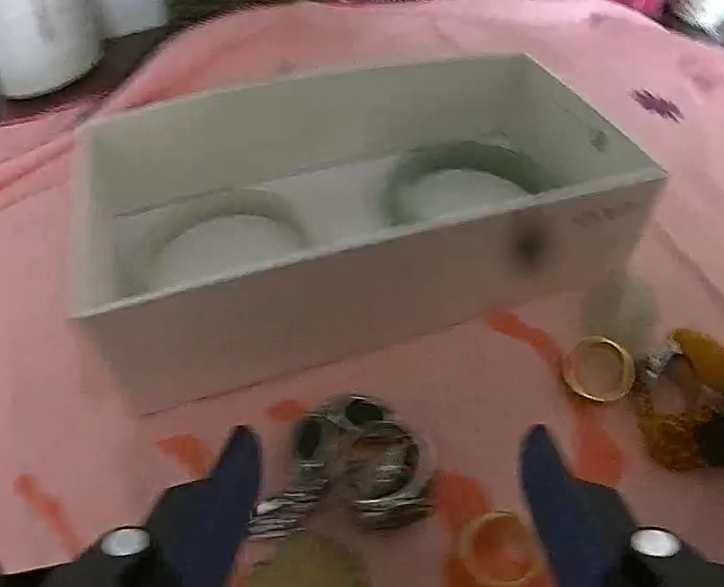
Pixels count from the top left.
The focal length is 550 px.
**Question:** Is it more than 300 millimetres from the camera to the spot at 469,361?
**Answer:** No

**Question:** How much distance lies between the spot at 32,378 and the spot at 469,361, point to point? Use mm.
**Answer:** 144

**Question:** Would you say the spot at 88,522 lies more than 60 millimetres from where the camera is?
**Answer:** Yes

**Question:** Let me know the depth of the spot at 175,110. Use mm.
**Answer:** 181

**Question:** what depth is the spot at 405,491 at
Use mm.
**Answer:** 126

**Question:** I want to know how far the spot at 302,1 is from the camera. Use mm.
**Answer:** 306

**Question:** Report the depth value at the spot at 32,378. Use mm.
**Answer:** 156

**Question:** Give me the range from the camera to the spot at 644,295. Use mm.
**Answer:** 184

